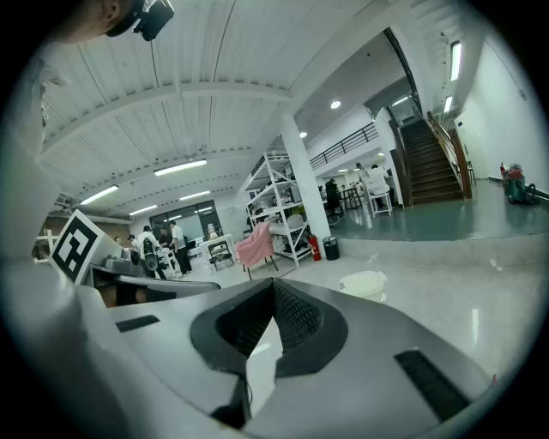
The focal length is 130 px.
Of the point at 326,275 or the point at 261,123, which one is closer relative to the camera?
the point at 326,275

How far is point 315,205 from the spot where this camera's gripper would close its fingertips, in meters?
2.088

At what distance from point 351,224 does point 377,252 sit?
1125 millimetres

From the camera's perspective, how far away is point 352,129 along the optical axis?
5.633 meters

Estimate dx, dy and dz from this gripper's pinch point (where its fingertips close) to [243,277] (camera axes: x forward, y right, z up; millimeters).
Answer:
(2107, -564, -1060)

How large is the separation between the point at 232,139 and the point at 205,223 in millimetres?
3545

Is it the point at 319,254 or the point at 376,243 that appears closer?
the point at 376,243

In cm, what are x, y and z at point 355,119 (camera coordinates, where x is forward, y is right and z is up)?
(521.7, 428.0, 513.0)

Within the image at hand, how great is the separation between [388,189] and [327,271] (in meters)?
2.141

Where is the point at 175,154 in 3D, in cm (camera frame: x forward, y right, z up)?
(227.0, -216.3, 135.7)

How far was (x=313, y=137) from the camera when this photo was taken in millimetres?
7549

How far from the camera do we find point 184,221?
469.8 cm

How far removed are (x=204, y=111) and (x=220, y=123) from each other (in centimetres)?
43.1

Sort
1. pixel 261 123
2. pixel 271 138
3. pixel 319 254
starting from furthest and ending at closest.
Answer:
pixel 271 138 → pixel 261 123 → pixel 319 254

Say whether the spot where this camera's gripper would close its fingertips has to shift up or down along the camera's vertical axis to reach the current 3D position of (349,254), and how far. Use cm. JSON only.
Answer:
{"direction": "down", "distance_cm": 52.0}

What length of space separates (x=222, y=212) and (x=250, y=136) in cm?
325.0

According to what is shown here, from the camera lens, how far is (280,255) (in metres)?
2.732

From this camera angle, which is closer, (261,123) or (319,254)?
(319,254)

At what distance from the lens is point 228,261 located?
11.239ft

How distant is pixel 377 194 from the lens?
2274 mm

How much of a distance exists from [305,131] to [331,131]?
160.0cm

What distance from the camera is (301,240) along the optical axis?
2445mm

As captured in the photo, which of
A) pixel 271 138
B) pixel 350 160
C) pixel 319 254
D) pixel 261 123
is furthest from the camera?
pixel 350 160

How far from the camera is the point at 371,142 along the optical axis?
4.942 metres

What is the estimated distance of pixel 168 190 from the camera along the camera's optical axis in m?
3.884

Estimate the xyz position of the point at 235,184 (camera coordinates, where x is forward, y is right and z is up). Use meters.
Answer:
(5.059, -1.579, 1.299)

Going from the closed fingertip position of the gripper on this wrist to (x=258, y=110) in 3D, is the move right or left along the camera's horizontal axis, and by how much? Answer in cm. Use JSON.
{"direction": "left", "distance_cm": 27.9}
